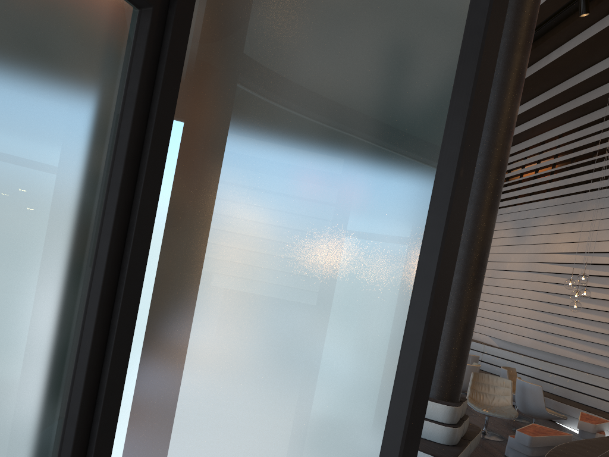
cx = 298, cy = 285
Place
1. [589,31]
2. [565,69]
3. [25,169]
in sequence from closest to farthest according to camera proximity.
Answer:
[25,169]
[589,31]
[565,69]

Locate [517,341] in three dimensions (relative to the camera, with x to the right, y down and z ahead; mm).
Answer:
(4286, 1106, 10249)

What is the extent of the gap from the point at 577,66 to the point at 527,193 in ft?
9.42

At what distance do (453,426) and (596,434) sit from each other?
3747mm

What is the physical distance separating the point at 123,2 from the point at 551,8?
837 centimetres

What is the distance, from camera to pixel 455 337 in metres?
5.06

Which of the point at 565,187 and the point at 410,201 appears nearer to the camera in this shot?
the point at 410,201

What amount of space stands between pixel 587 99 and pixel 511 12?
4843 mm

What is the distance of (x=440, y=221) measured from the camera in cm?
60

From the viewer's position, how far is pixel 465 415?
17.9ft

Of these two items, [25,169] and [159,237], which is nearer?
[25,169]

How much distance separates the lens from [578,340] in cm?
903

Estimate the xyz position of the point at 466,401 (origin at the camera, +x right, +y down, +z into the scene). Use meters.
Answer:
(1.72, 1.19, 5.36)

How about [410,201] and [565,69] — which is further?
[565,69]

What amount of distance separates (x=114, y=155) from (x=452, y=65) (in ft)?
1.56

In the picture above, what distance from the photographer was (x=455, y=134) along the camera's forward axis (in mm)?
594

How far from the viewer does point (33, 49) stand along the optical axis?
0.61 meters

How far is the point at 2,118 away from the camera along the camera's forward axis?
1.95ft

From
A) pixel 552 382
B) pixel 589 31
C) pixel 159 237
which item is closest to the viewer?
pixel 159 237

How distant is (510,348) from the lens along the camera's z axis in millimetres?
10579

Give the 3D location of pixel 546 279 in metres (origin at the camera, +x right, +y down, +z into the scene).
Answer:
(4.60, -0.11, 9.71)

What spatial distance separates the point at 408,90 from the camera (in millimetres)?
670

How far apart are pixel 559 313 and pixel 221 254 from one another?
9809 millimetres
